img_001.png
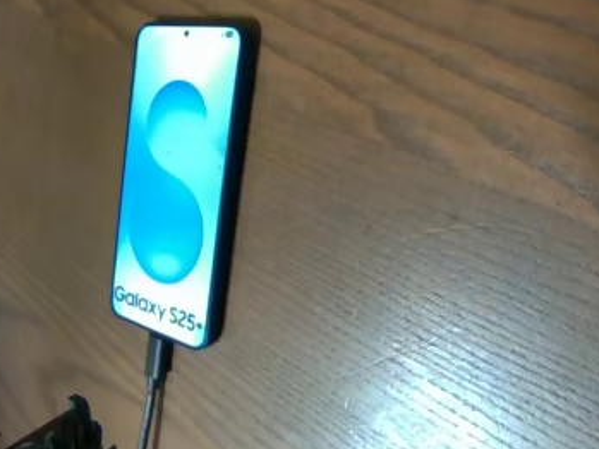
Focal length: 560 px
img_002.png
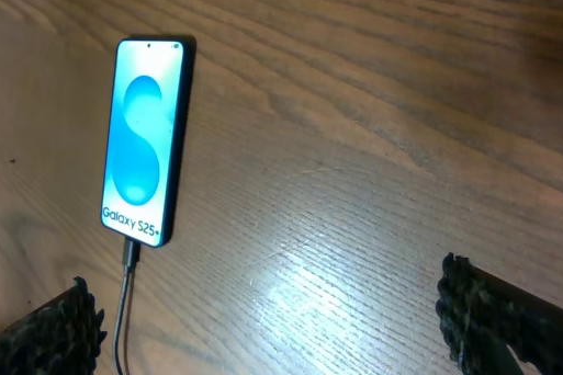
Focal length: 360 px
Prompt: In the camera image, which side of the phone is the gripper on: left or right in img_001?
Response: right

